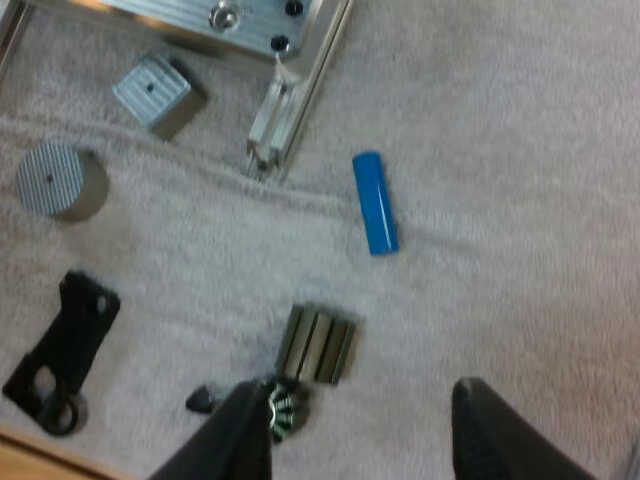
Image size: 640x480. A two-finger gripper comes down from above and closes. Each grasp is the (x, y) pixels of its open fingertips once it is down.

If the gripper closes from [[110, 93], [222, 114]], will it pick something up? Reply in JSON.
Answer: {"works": true}

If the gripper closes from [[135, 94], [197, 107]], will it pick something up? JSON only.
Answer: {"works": false, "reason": "too_narrow"}

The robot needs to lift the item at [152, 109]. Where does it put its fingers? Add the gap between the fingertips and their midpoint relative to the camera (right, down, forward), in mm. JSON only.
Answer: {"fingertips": [[114, 79], [219, 123]], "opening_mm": 82, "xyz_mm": [-108, -100, 409]}

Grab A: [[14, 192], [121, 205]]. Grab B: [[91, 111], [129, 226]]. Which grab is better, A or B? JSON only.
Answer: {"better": "A", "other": "slips"}

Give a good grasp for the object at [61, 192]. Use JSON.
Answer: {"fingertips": [[50, 233], [88, 137]]}

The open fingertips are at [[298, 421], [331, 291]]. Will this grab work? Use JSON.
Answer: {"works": false, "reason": "blocked"}

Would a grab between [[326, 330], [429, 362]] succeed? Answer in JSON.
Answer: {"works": false, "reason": "finger_hits_object"}

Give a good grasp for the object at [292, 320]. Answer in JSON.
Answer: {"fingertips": [[273, 330], [367, 358]]}

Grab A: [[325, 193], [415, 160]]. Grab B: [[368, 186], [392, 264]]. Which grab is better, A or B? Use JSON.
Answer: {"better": "A", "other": "finger_hits_object"}

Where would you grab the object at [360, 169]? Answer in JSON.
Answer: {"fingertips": [[344, 212], [407, 198]]}

